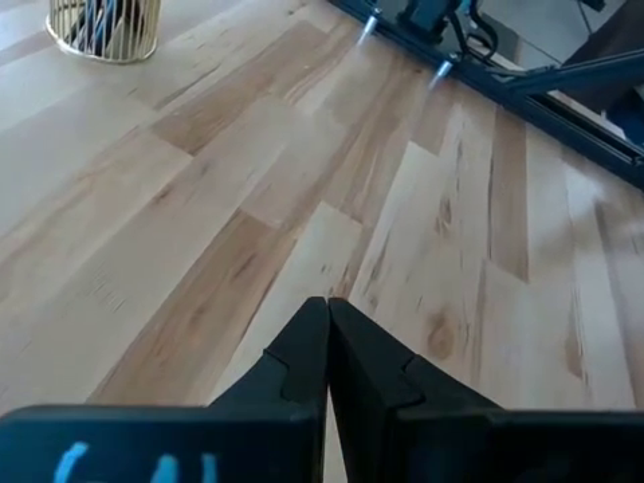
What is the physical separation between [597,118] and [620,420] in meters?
0.731

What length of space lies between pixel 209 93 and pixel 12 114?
14.0cm

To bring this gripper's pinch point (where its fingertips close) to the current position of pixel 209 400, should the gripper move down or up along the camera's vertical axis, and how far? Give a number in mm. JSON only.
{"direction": "down", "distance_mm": 54}

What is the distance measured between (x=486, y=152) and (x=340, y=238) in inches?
10.02

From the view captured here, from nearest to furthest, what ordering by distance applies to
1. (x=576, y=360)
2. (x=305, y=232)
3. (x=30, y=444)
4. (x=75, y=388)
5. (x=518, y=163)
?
(x=30, y=444) → (x=75, y=388) → (x=305, y=232) → (x=576, y=360) → (x=518, y=163)

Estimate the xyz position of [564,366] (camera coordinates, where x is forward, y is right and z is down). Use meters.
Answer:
(0.315, 0.170, 0.089)

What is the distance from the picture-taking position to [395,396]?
2.45 inches

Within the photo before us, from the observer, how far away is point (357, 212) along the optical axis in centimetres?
32.5

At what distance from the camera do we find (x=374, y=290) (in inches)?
11.20

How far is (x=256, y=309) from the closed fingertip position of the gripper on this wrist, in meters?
0.136

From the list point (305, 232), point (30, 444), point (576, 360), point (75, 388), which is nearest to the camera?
point (30, 444)

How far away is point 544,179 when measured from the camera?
19.32 inches

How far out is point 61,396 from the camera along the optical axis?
173 mm

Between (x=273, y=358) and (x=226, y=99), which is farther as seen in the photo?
(x=226, y=99)

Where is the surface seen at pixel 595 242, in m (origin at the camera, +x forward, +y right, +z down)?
(0.449, 0.272, 0.001)

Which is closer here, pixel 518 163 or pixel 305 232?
pixel 305 232

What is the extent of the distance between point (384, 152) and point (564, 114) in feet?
1.143

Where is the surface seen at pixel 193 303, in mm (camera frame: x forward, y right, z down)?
(224, -68, 33)

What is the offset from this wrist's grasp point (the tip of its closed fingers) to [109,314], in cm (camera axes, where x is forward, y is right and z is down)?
(9.2, -10.5, 1.5)

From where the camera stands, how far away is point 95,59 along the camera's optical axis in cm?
30.7

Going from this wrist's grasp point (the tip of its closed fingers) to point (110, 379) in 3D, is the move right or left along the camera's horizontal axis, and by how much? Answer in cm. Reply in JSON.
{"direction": "left", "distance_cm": 9.6}

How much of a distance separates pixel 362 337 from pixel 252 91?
323 mm

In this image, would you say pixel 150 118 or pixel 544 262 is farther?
pixel 544 262

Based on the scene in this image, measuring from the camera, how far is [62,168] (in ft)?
0.790

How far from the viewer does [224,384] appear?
0.677ft

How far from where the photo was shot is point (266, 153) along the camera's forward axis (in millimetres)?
323

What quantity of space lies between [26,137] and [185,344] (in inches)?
6.21
